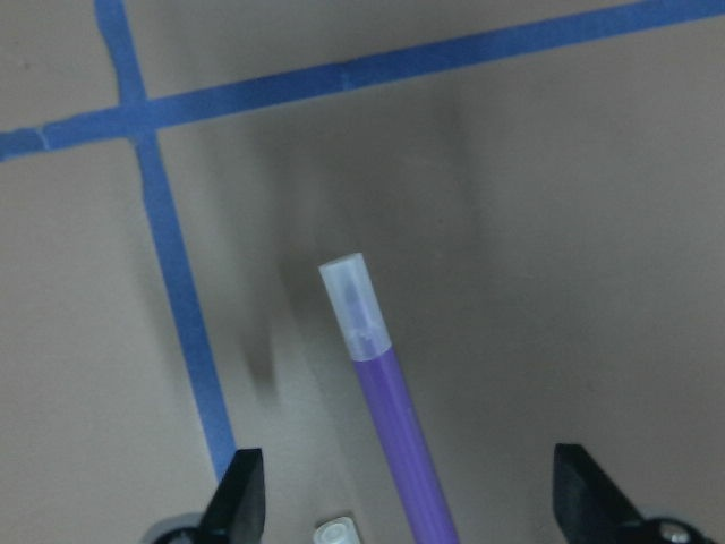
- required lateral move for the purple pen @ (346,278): left
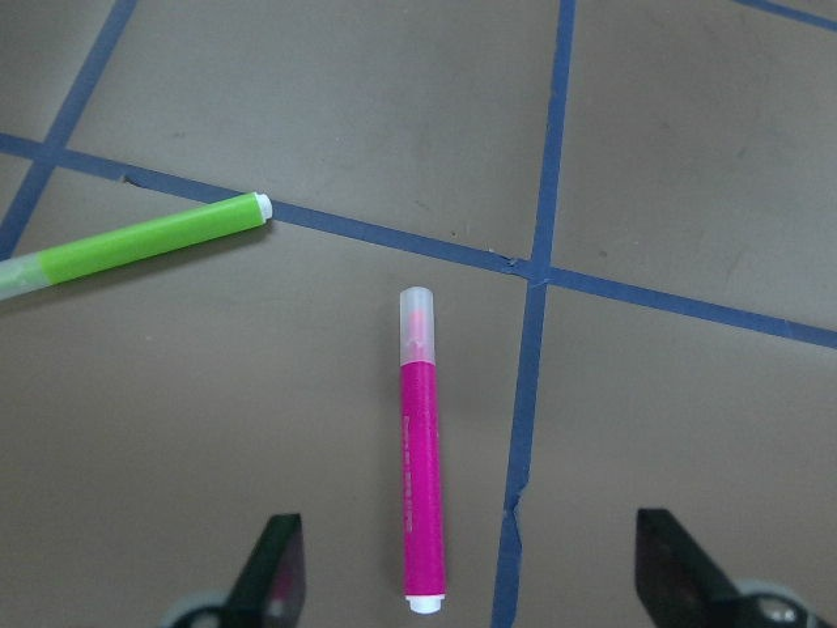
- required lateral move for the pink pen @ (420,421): left
